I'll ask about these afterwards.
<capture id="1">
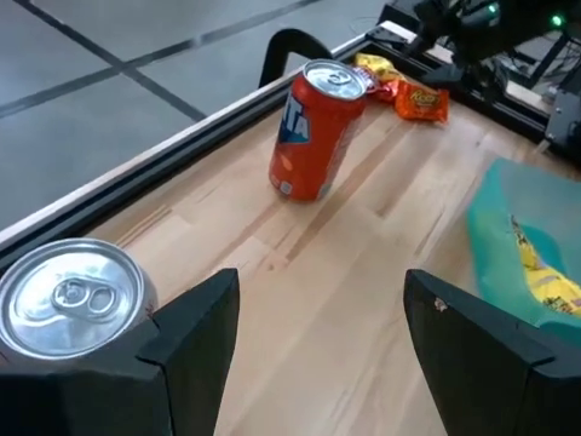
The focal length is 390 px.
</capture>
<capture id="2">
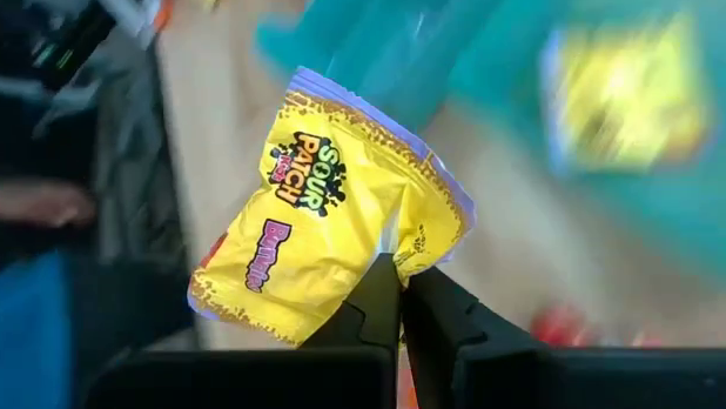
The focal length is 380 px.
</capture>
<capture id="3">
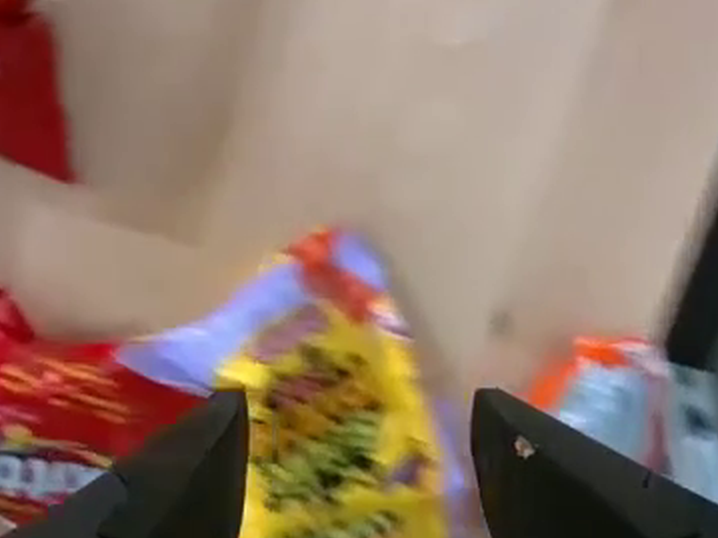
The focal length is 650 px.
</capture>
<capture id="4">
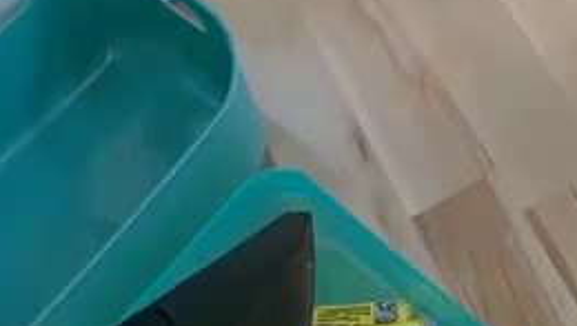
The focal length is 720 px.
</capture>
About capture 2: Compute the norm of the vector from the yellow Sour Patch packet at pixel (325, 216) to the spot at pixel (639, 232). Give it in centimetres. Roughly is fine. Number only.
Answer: 19
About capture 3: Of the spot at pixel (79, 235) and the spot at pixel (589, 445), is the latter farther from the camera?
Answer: no
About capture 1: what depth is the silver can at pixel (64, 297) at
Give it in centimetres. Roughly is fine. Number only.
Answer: 15
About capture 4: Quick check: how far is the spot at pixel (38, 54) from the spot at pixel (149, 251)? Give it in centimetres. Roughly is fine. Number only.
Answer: 14
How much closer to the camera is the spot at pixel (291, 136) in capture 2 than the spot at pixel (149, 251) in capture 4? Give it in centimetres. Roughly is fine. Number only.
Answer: 18
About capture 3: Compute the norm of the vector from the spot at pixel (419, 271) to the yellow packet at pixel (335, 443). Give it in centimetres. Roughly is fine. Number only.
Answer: 5
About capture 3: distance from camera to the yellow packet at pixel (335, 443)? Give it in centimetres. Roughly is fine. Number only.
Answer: 15
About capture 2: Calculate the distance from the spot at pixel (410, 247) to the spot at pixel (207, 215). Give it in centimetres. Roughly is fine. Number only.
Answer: 34
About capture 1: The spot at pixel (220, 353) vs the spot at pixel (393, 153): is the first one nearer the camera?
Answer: yes
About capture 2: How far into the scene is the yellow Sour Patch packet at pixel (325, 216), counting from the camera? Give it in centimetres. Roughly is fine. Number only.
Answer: 11
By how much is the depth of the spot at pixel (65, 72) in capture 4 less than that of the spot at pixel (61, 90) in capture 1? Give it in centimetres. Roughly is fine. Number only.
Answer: 139
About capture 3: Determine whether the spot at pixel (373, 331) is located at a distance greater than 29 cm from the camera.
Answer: no
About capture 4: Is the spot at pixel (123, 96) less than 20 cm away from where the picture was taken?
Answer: no
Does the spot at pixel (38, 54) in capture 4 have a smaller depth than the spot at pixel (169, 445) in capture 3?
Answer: no
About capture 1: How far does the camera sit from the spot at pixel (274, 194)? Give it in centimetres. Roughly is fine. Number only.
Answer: 39
